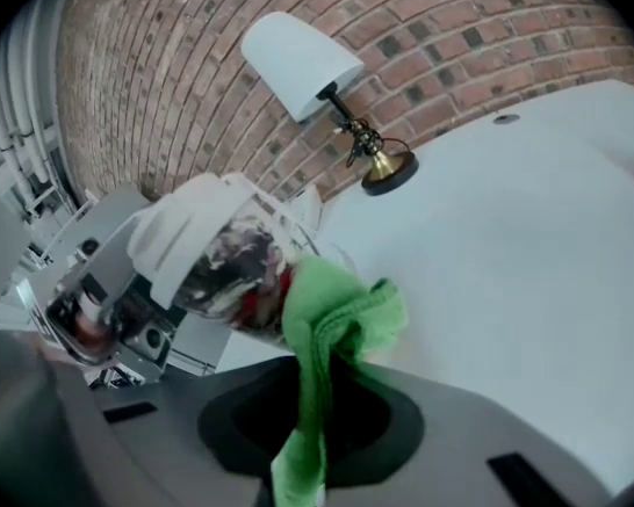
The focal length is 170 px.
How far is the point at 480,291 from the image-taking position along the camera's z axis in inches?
4.72

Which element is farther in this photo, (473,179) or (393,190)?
(393,190)

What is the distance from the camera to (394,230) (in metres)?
0.25

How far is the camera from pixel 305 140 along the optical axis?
0.44 meters

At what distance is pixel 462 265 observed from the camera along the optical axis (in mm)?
147

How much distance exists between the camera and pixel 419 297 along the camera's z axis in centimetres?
16.1

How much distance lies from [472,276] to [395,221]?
0.495 ft

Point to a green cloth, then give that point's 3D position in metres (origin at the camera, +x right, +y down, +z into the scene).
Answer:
[336,326], at (0.011, 0.041, 0.092)

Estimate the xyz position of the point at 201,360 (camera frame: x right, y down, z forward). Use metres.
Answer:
(-0.512, 0.458, 0.605)

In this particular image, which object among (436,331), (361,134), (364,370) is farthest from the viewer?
(361,134)

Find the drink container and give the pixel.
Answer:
(230, 260)

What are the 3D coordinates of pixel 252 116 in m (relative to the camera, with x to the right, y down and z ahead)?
(-0.177, -0.381, 0.409)

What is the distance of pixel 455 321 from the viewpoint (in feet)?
0.40

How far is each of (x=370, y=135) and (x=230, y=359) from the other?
588mm

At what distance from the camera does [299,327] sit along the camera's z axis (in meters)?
0.09

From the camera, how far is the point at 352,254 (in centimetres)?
28.8

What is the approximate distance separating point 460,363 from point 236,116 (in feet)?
2.18

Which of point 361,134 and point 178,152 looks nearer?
point 361,134

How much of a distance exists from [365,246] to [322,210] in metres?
0.28
